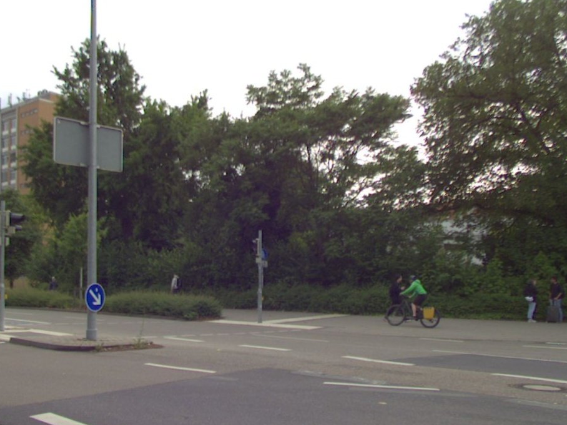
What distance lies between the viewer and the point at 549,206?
105ft

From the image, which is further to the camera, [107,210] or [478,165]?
[107,210]

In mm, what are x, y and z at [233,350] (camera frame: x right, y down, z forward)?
(-1083, 2909, 13327)

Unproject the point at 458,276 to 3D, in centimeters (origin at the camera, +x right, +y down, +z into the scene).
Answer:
(721, 261, 2680)

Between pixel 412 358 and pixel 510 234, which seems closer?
pixel 412 358

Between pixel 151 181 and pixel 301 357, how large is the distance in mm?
31524

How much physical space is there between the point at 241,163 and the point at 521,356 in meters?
20.3

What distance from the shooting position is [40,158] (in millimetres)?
42587

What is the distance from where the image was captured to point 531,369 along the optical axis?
434 inches

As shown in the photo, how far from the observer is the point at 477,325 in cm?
2386

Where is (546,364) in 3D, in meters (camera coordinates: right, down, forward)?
(4.94, 2.81, 12.26)

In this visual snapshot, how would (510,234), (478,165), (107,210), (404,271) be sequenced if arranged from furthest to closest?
(107,210) → (510,234) → (478,165) → (404,271)

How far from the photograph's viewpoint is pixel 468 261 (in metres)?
27.8

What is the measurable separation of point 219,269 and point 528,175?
53.3ft

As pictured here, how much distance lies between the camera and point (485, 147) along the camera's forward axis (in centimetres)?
3131

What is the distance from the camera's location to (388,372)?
10016mm

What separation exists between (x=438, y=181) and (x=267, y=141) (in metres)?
9.17

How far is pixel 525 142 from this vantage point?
3358 cm

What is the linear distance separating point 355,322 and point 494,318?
5638 millimetres

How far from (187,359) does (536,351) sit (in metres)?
9.31

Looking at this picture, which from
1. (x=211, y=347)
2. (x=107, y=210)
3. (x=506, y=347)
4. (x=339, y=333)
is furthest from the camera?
(x=107, y=210)

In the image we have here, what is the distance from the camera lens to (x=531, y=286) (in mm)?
25525
